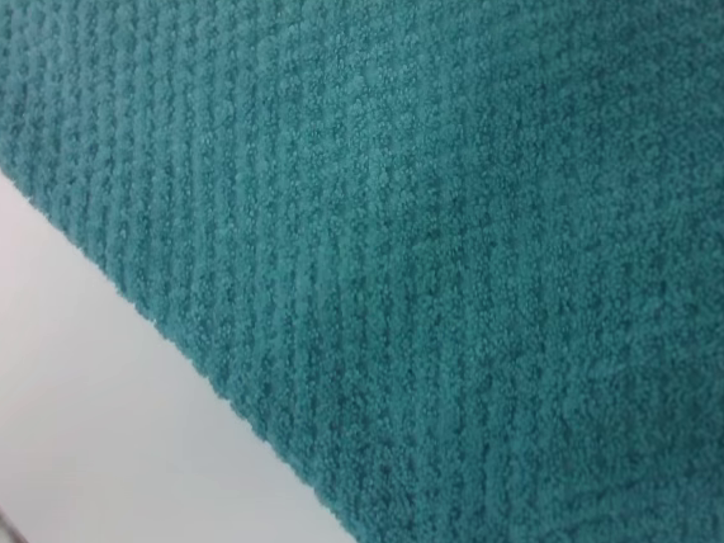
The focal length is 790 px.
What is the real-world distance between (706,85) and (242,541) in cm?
17.6

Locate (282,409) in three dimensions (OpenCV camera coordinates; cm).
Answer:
(-2.1, 3.7, 21.0)

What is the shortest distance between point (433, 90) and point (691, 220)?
69 mm

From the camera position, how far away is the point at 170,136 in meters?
0.22

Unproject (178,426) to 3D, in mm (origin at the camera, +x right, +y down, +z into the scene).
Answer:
(-54, 46, 234)

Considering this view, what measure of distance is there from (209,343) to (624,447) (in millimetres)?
110

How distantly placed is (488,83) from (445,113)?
1.3cm

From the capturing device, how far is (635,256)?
0.608ft

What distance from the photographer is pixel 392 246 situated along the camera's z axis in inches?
8.03

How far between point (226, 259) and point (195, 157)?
30mm

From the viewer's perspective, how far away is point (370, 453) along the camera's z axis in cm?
20.3

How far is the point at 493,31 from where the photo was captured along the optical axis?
0.639 feet

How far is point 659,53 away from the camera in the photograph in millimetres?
185

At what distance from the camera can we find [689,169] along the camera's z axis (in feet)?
0.60

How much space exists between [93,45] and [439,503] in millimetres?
163

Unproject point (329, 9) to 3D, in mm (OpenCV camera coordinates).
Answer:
(-9, -69, 208)

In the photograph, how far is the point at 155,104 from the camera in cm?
22.5

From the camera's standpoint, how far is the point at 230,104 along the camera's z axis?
21.7 centimetres
